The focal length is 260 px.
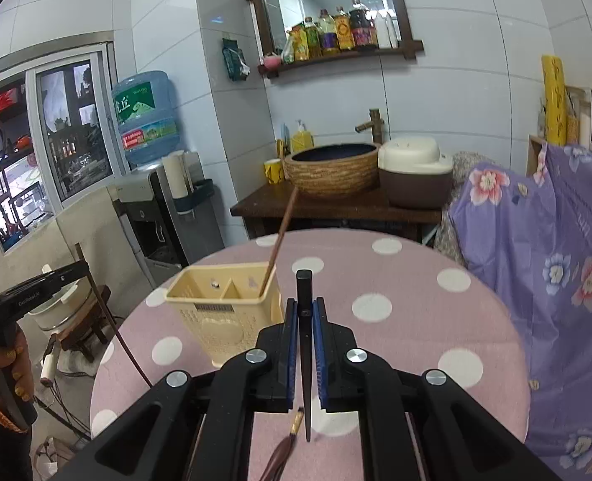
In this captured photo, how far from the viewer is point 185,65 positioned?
2.676ft

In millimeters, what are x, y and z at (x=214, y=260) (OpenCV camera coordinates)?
(-218, 54, 665)

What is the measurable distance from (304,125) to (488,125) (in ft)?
2.873

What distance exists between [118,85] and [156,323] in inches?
36.77

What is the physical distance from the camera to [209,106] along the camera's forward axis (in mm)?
885

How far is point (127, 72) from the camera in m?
0.886

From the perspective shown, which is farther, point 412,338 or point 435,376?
point 412,338

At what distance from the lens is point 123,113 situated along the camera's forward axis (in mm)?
760

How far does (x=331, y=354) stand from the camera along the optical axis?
7.8cm

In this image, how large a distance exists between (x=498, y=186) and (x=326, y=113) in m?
0.829

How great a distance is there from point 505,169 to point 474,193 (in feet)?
0.524

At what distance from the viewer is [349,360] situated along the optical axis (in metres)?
0.073

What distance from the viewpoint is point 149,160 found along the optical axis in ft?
2.977

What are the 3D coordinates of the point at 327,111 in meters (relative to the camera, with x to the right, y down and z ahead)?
(0.144, -0.608, 1.096)

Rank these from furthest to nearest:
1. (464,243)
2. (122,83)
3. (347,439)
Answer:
(122,83)
(464,243)
(347,439)

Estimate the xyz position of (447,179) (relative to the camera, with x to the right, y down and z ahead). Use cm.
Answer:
(42.5, -17.2, 62.3)

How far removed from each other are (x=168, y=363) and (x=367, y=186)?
0.795 metres

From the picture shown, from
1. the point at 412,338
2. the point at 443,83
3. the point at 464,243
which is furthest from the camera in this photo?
the point at 443,83

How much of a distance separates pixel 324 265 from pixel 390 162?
355 mm

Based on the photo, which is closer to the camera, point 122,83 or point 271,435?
point 271,435

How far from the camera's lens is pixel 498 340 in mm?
284

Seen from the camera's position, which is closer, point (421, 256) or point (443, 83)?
point (421, 256)

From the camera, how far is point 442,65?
2.503ft
